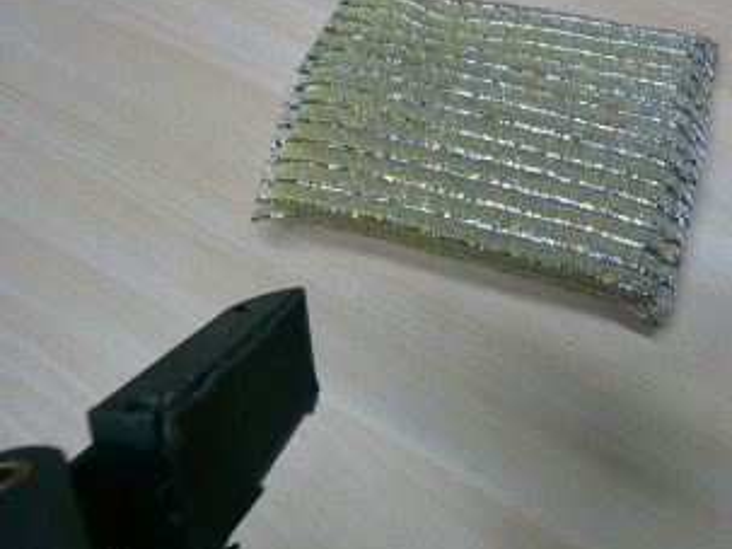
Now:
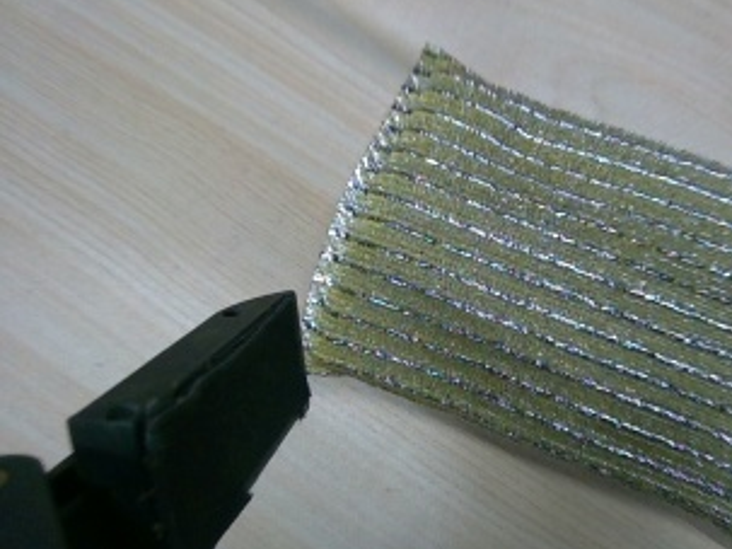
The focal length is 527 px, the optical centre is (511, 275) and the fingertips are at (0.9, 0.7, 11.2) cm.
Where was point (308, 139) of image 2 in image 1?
[270, 57]
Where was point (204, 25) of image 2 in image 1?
out of view
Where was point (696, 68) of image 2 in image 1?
out of view
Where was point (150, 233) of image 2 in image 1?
[144, 142]
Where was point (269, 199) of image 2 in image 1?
[240, 105]
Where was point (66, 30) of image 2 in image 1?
[80, 4]
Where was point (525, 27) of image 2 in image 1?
out of view
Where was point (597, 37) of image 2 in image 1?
out of view
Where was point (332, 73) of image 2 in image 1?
[288, 8]
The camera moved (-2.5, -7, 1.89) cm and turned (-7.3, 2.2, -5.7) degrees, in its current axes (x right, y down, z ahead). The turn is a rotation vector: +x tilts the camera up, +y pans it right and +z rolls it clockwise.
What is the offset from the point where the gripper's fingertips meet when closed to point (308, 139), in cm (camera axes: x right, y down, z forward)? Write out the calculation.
In image 1: (270, 57)
Lens distortion: small
Without the rotation = (270, 57) rotated by (7.3, -2.2, 5.7) degrees = (256, -58)
Disparity in y = -58 − 139 = -197 px
Pixels from centre = -58 − 275 = -333 px
Depth = (focal length × move down − pixels from centre × move ahead) ÷ disparity = (527 × (-7) − (-333) × 1.89) ÷ (-197) = (-3689 − (-629.37)) ÷ (-197) = -3059.63 ÷ (-197) = 15.5 cm
Right of the camera = (x − centre x) × depth ÷ focal length = (308 − 511) × 15.5 ÷ 527 = -6.0 cm
Down from the camera = (y − centre y) × depth ÷ focal length = (139 − 275) × 15.5 ÷ 527 = -4.0 cm
From the fingertips = (right, down, depth) − fingertips = (-6.0, -4.0, 15.5) − (0.9, 0.7, 11.2) = (-6.9, -4.7, 4.3) cm
Would the fingertips close on that exact spot? no
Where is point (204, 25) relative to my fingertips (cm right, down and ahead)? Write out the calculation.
In image 1: out of view, so can't triangulate
Depth by eye ≈ 16.0 cm
Right of the camera = (x − centre x) × depth ÷ focal length = (204 − 511) × 16.0 ÷ 527 = -9.3 cm
Down from the camera = (y − centre y) × depth ÷ focal length = (25 − 275) × 16.0 ÷ 527 = -7.6 cm
From the fingertips = (right, down, depth) − fingertips = (-9.3, -7.6, 16.0) − (0.9, 0.7, 11.2) = (-10.2, -8.3, 4.8) cm
Would the fingertips close on that exact spot? no
